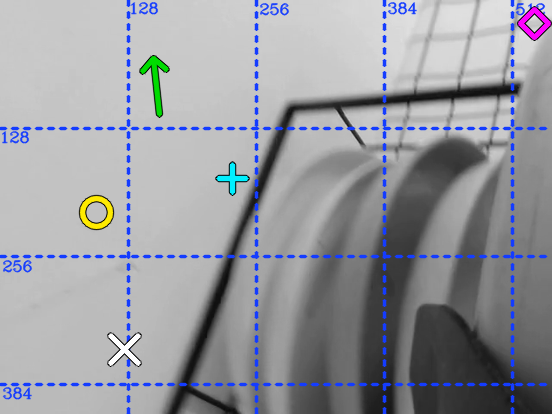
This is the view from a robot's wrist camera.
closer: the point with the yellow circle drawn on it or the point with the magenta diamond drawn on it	point with the yellow circle drawn on it
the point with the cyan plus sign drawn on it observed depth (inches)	15.6
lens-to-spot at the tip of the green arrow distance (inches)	13.5
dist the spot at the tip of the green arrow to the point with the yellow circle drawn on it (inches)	4.3
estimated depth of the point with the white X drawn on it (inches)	12.7
